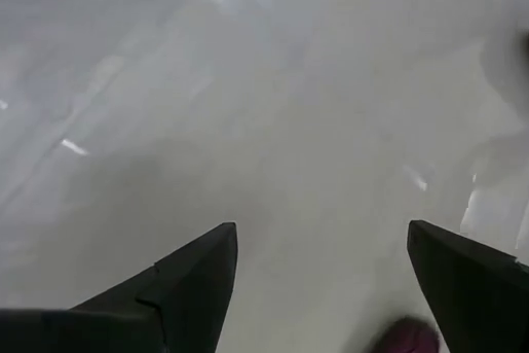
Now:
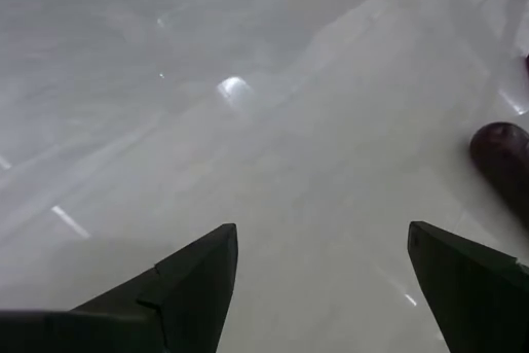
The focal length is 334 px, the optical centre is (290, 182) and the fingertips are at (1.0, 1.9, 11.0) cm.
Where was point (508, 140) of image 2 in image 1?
out of view
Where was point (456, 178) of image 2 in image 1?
[511, 79]
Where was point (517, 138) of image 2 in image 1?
out of view
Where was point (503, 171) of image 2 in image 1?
out of view
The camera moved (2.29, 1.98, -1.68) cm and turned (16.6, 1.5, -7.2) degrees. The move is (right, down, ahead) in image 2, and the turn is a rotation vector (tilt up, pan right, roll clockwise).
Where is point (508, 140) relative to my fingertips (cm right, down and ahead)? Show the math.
Same point in image 1: out of view, so can't triangulate
Depth by eye ~ 25.2 cm
Right of the camera ~ 16.7 cm
Down from the camera ~ -3.2 cm
Offset = (right, down, depth) - fingertips = (16.7, -3.2, 25.2) - (1.0, 1.9, 11.0) = (15.7, -5.1, 14.2) cm
Between the fingers? no
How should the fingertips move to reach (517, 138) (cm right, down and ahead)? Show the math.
Same point in image 1: out of view, so can't triangulate
Depth by eye ~ 25.4 cm
Right of the camera ~ 17.5 cm
Down from the camera ~ -3.4 cm
Offset = (right, down, depth) - fingertips = (17.5, -3.4, 25.4) - (1.0, 1.9, 11.0) = (16.5, -5.3, 14.4) cm
Between the fingers? no
